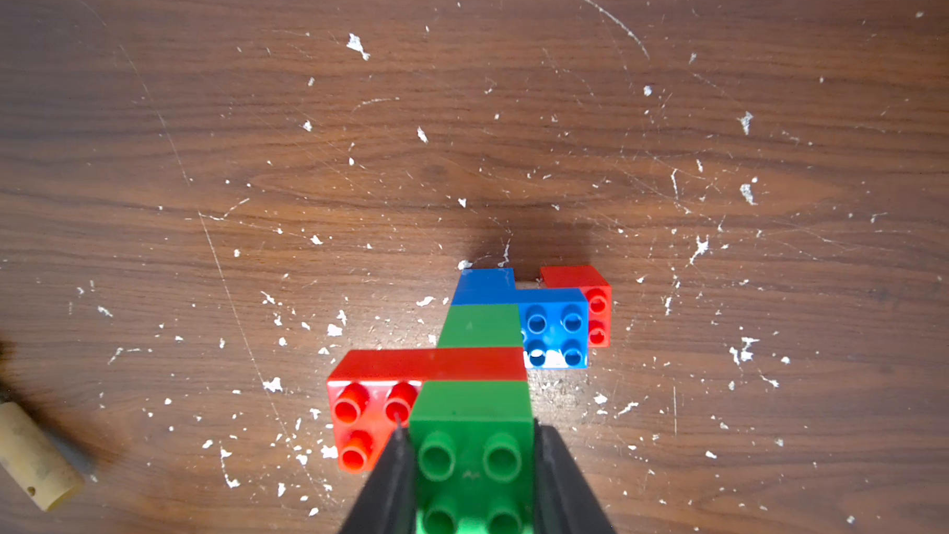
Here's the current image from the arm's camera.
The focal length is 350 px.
Question: Before approaching the green brick at x=476, y=325, how far must I move horizontally and vertically to be lined up in centimeters?
Answer: It needs 0.4 centimeters to the right and 0.2 centimeters up.

Question: In which direction and by how much should the end effector translate sideways to align with the wooden handle in centimeters?
Answer: Roughly 29.4 centimeters to the left.

Question: How far away from the viewer does the green brick at x=476, y=325 sit in centimeters?
Answer: It's 13.8 centimeters away.

Question: quick one: wrist camera frame, up or down for the fingers to point at the wooden handle
Answer: Down, in the camera frame.

Question: Along the viewing direction, how far away is the wooden handle in centimeters?
Answer: Close to 25.0 centimeters.

